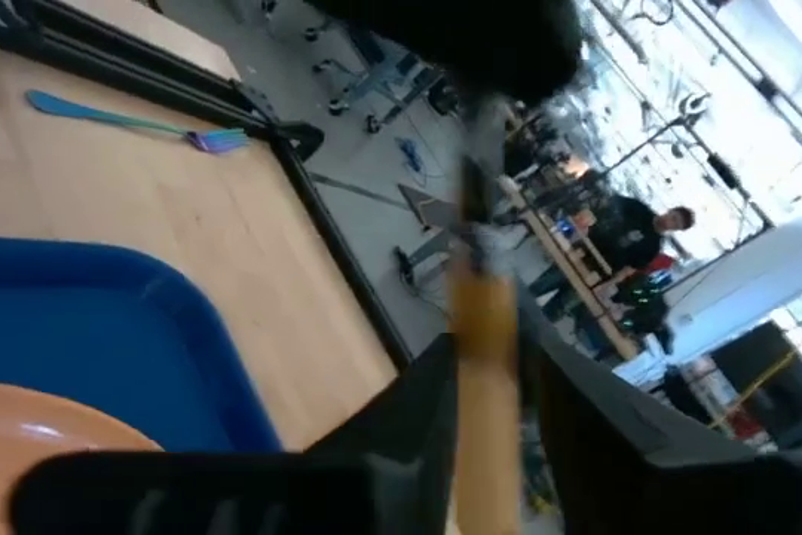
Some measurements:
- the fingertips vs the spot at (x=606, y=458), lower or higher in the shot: higher
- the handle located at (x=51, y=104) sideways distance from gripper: left by 30.9cm
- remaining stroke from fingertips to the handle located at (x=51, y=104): 28.1cm
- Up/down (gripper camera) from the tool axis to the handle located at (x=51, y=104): up
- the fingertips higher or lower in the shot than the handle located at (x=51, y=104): lower
